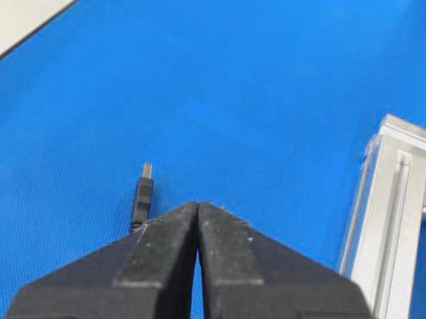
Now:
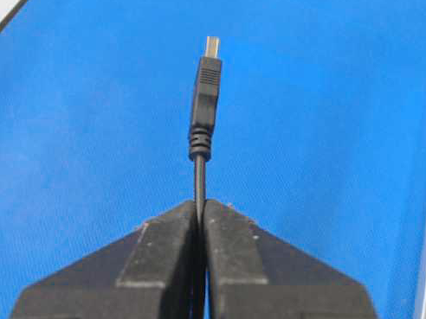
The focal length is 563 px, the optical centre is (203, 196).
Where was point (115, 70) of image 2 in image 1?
[89, 109]
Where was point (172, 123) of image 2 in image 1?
[132, 156]
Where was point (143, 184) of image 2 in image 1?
[100, 201]
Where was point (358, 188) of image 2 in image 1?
[283, 228]
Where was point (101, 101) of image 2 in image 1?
[73, 131]
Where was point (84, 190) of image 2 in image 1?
[48, 199]
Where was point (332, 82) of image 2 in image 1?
[271, 144]
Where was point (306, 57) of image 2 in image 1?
[251, 121]
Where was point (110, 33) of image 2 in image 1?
[88, 79]
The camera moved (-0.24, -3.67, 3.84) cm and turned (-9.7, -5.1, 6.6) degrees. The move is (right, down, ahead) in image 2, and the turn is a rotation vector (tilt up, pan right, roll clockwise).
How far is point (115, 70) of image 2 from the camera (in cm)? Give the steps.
Match in image 1: (89, 109)
Lens distortion: small
With the camera's turn undone = (89, 109) rotated by (9.7, 5.1, -6.6) degrees = (122, 21)
Disparity in y = 21 - 70 = -49 px
Pixels from centre = 21 - 196 = -175 px
Depth = (focal length * move down - pixels from centre * move ahead) / disparity = (563 * (-3.67) - (-175) * 3.84) / (-49) = (-2066.21 - (-672)) / (-49) = -1394.21 / (-49) = 28.5 cm
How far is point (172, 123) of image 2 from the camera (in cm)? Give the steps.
Match in image 1: (132, 156)
Lens distortion: small
With the camera's turn undone = (132, 156) rotated by (9.7, 5.1, -6.6) degrees = (172, 65)
Disparity in y = 65 - 123 = -58 px
Pixels from centre = 65 - 196 = -131 px
Depth = (focal length * move down - pixels from centre * move ahead) / disparity = (563 * (-3.67) - (-131) * 3.84) / (-58) = (-2066.21 - (-503.04)) / (-58) = -1563.17 / (-58) = 27.0 cm
